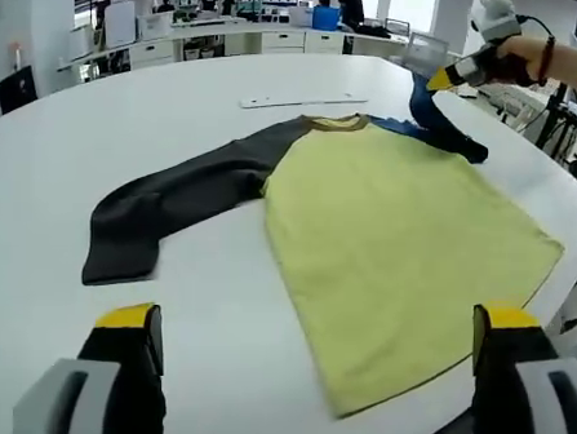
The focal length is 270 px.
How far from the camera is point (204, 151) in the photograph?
0.384m

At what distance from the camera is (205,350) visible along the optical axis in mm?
182

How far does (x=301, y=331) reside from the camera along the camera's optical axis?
0.651 feet

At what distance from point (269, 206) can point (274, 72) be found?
0.611 m

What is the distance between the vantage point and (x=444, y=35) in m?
3.248

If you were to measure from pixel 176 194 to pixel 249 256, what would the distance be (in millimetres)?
122

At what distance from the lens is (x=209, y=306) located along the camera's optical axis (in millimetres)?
210

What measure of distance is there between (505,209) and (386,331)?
0.281m

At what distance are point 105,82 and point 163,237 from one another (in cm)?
92.1

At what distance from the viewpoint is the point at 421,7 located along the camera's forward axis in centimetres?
364.7

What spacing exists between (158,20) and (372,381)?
2.520 meters

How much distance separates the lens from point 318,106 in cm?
53.7

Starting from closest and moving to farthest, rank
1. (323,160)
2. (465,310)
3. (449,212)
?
(465,310), (449,212), (323,160)

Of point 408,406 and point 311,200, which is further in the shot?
point 311,200

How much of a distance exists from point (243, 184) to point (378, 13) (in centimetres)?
666.7

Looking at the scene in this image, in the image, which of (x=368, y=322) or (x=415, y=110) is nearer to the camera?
(x=368, y=322)

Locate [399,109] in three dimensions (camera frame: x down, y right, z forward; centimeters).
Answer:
(-25.1, 25.8, 56.5)

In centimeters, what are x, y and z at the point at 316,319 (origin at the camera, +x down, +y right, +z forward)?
(8.2, 2.1, 20.5)

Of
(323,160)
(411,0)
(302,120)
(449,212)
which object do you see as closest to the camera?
(449,212)

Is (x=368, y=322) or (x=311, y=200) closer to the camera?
(x=368, y=322)

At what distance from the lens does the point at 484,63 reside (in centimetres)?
25.3

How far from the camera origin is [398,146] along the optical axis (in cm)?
41.4

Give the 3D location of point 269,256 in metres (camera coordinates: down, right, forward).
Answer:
(0.037, -0.018, 0.252)
